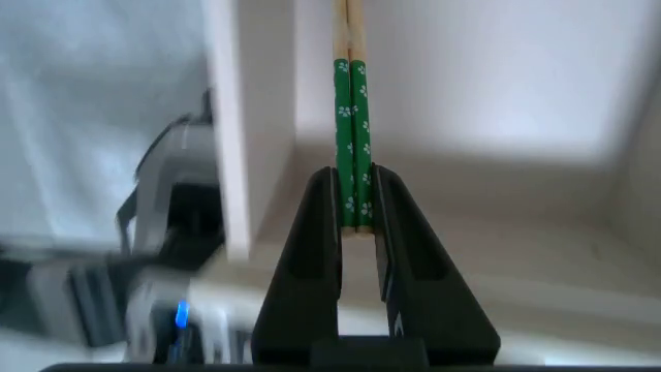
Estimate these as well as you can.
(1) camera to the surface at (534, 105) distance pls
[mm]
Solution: Around 312 millimeters
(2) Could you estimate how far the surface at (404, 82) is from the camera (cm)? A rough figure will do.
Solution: Around 32 centimeters
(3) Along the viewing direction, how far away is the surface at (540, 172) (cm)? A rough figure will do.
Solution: Around 34 centimeters
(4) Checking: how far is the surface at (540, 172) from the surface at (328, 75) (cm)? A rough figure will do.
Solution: Around 23 centimeters
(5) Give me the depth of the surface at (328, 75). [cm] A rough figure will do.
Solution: Around 33 centimeters
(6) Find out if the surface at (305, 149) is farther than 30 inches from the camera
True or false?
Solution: False
